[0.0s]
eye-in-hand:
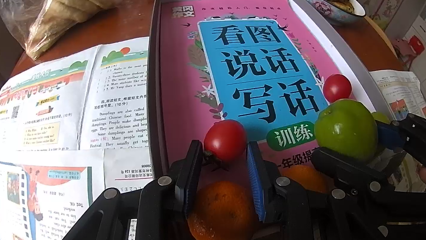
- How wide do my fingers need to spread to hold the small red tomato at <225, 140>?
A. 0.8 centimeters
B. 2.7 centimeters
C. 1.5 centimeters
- B. 2.7 centimeters
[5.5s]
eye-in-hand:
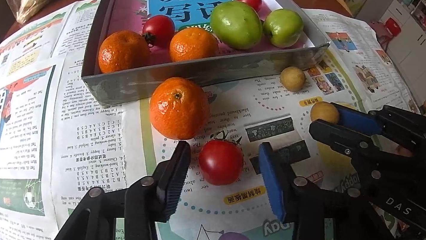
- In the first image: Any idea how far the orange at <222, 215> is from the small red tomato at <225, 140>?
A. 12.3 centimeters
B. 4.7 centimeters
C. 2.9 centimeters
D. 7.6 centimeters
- B. 4.7 centimeters
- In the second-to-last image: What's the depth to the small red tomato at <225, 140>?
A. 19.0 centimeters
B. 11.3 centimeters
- B. 11.3 centimeters
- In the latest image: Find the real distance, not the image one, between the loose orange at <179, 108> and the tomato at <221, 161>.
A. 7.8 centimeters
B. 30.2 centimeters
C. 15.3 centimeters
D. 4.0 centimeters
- D. 4.0 centimeters
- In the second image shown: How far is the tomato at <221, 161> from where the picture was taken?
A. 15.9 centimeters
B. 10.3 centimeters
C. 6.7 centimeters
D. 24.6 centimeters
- B. 10.3 centimeters
